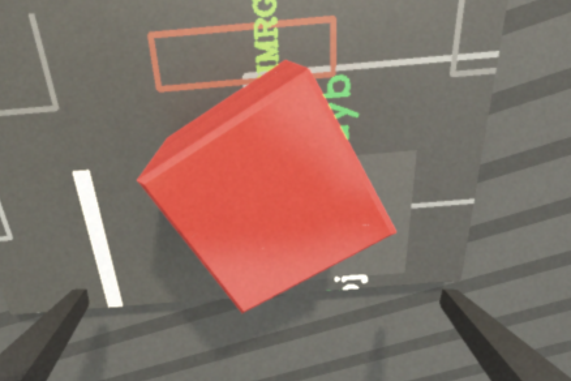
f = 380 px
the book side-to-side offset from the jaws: left 2.8 centimeters
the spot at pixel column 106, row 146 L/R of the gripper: left
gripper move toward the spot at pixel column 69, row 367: left 8.3 centimeters, down 6.2 centimeters, forward 3.2 centimeters
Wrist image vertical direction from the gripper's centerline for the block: up
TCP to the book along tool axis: 2.4 centimeters
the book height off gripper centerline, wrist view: up 6.8 centimeters
